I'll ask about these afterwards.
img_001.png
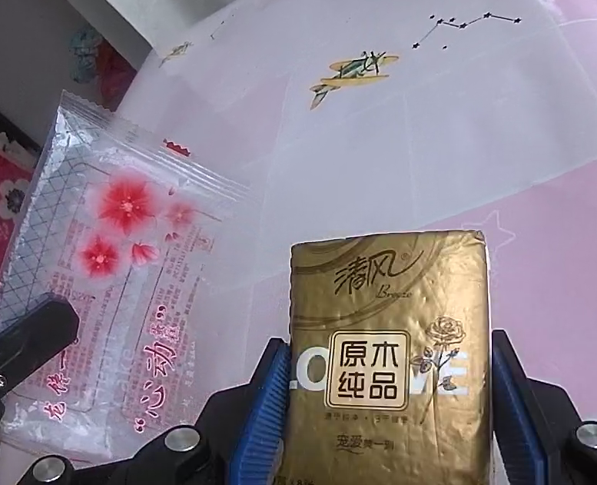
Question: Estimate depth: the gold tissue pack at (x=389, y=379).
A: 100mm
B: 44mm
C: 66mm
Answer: A

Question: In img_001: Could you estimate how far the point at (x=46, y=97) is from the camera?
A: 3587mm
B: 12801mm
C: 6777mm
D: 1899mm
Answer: D

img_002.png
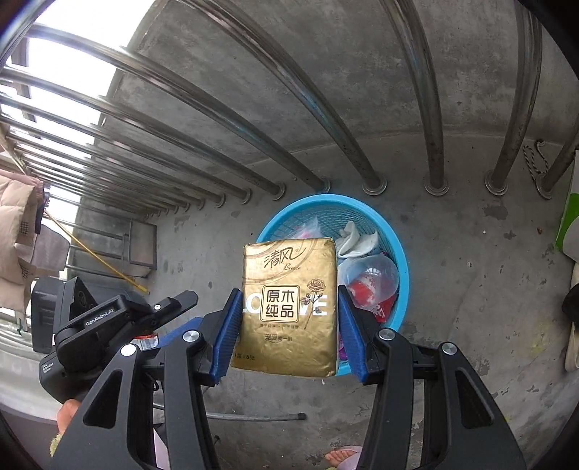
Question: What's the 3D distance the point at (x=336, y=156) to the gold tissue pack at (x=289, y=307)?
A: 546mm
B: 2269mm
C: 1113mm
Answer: A

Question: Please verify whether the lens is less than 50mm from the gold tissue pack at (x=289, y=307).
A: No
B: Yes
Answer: A

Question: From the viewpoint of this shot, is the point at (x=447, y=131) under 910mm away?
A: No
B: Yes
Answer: B

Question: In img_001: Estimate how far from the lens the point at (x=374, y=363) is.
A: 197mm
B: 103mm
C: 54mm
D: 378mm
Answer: B

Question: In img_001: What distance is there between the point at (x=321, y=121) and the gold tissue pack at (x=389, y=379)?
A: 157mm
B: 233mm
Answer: B

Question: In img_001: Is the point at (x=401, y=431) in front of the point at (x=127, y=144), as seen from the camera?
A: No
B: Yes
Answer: B

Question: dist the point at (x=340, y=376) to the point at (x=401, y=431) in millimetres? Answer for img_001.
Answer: 19mm

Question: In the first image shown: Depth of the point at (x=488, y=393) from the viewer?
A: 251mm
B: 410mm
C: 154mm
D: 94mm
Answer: D

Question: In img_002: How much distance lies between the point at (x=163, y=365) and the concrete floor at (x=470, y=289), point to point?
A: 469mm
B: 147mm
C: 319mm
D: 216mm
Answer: A

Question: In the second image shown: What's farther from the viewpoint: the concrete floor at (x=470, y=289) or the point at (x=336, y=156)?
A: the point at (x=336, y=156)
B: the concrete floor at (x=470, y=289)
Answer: A

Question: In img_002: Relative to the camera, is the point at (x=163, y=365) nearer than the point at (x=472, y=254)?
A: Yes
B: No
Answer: A

